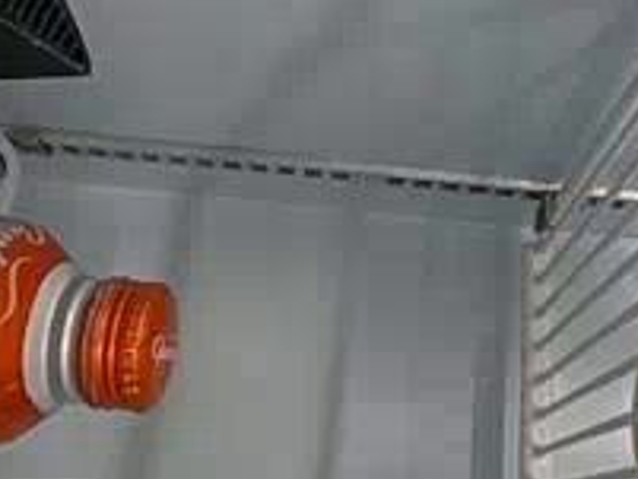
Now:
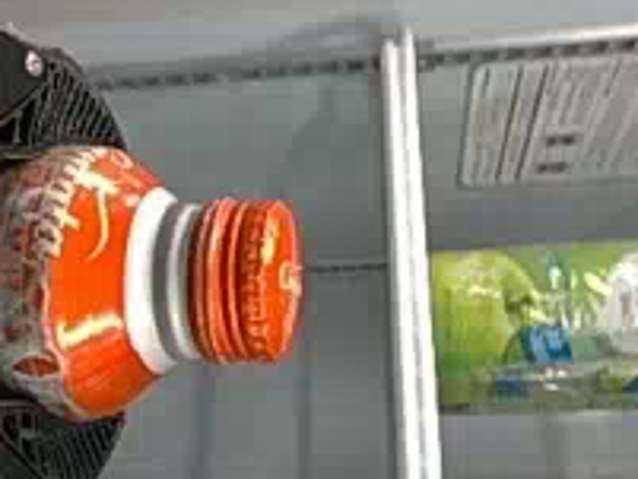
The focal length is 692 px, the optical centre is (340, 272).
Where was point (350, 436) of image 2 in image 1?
out of view
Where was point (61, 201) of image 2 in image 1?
moved
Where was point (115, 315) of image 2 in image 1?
moved
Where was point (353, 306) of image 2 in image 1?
[436, 255]
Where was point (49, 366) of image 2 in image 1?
moved
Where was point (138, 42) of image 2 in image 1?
out of view
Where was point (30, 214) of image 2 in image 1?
moved
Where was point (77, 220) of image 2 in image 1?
moved
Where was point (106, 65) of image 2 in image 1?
out of view
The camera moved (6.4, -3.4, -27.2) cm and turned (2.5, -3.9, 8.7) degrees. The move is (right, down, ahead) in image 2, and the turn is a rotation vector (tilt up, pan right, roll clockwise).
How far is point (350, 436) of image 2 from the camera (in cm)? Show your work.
Same point in image 1: out of view, so can't triangulate
Depth by eye ≈ 60.7 cm
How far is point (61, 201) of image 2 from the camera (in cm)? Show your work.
Same point in image 1: it moved, so can't triangulate
Depth by eye ≈ 14.0 cm
